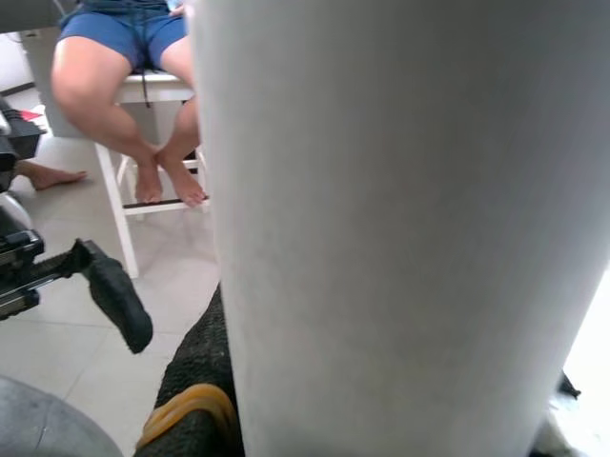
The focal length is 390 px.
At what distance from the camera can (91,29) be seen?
0.860 meters

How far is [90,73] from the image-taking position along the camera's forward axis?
0.849 m

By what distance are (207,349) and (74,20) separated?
1.063 metres

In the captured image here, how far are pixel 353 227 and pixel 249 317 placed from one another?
2.5cm

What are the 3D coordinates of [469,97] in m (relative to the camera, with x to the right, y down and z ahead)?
(0.018, -0.014, 0.043)

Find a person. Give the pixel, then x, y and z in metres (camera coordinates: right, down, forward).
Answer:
(134,58), at (-0.401, -0.385, 0.891)

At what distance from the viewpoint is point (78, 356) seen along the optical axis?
2.941 ft

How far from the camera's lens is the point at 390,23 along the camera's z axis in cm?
4.2

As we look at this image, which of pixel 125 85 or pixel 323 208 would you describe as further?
pixel 125 85

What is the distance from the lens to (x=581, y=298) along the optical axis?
0.055 meters

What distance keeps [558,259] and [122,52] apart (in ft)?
3.350

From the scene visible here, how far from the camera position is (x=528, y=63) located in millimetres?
42

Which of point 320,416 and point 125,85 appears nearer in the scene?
point 320,416

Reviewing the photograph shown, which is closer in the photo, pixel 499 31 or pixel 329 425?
pixel 499 31

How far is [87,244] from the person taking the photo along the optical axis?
0.735ft

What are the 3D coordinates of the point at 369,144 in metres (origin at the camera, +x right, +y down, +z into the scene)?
(0.007, -0.009, 0.046)

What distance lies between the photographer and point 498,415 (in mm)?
61

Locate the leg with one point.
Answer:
(400,228)

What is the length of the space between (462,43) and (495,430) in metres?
0.059
